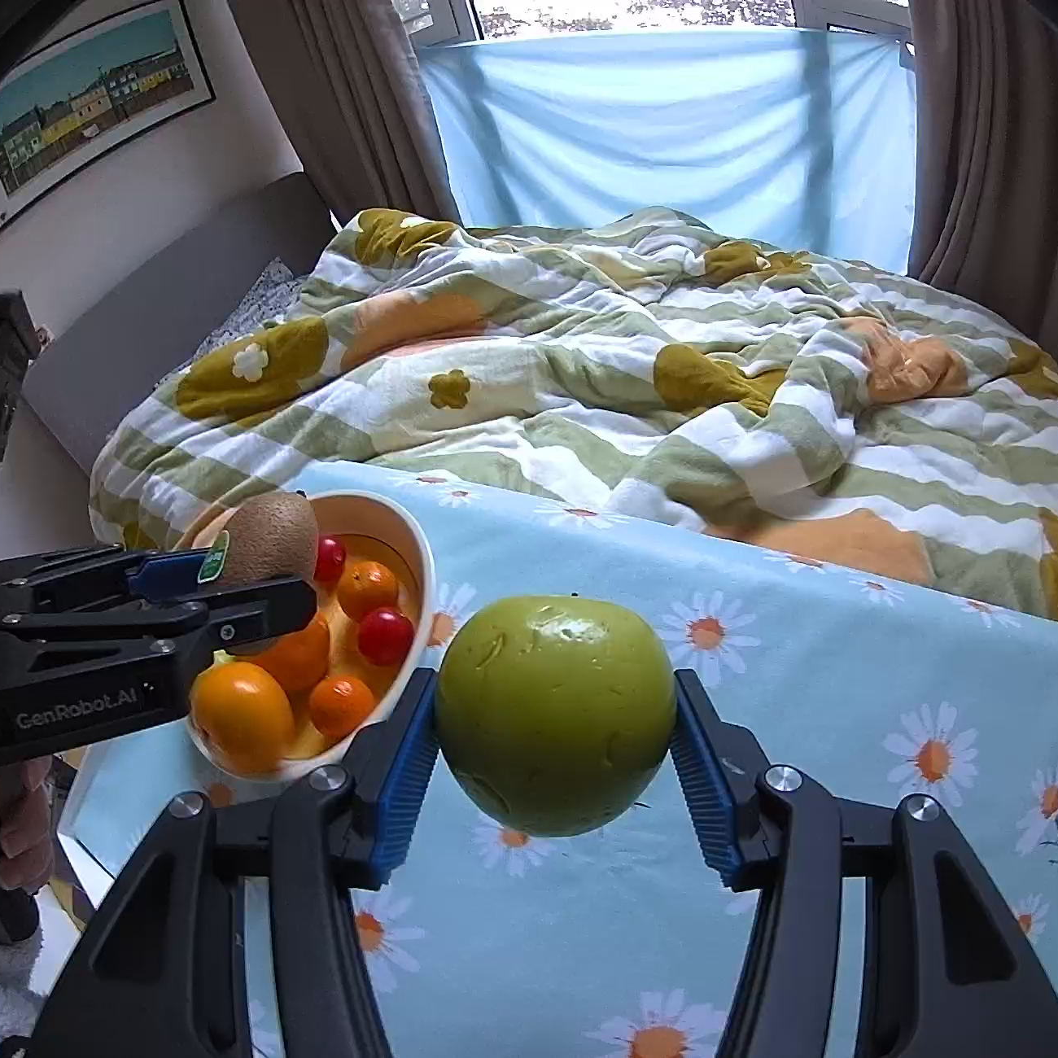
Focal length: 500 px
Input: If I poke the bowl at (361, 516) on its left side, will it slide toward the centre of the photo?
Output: yes
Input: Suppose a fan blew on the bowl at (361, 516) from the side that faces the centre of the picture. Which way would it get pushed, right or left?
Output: left
